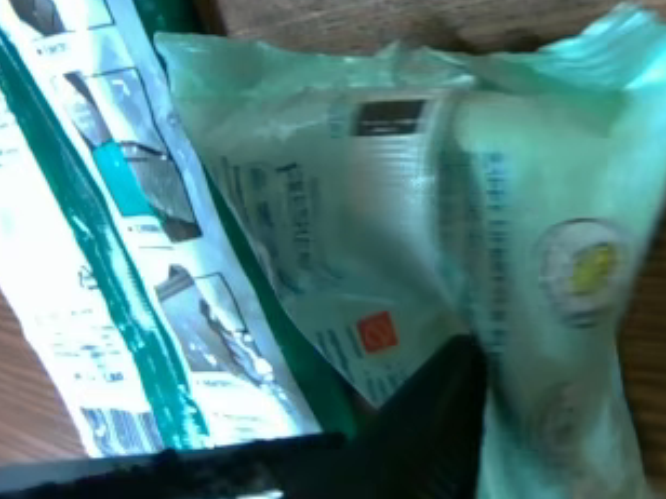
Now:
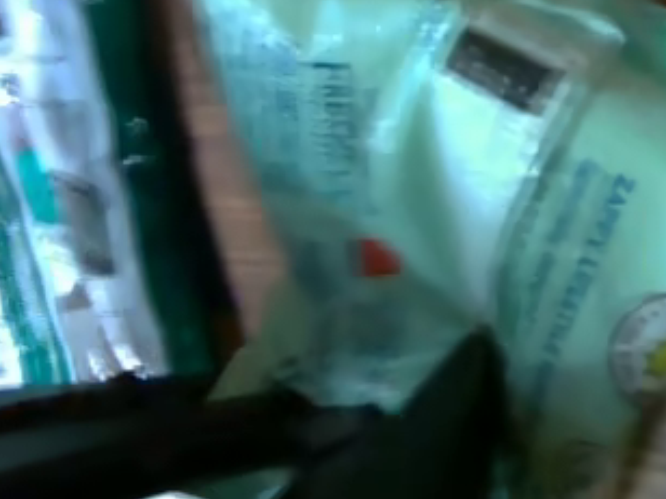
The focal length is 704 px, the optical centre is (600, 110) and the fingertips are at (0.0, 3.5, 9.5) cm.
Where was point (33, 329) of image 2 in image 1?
[145, 334]
